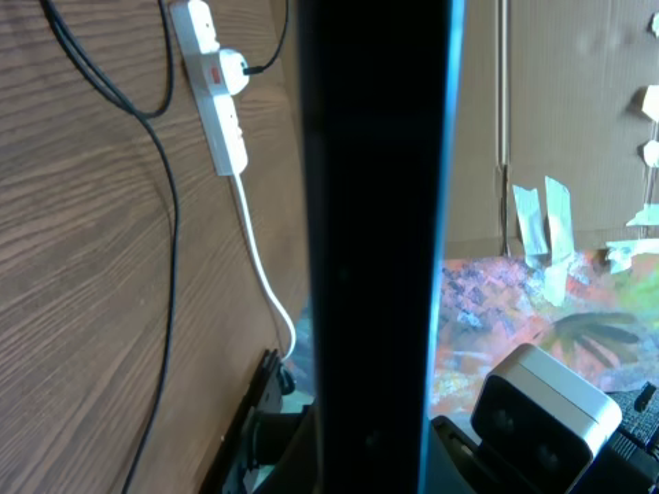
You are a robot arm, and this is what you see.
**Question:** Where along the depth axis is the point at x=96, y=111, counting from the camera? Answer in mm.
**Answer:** The point at x=96, y=111 sits about 393 millimetres away.

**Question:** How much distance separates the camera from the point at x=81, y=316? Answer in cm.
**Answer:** Estimated at 36.2 centimetres.

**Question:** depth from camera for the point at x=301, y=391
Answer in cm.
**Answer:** 79.6 centimetres.

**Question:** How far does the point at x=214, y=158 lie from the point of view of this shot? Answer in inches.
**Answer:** Approximately 23.1 inches.

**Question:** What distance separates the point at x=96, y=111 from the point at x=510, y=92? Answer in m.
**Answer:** Around 0.723 metres, point to point.

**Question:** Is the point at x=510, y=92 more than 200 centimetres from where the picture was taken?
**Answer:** no

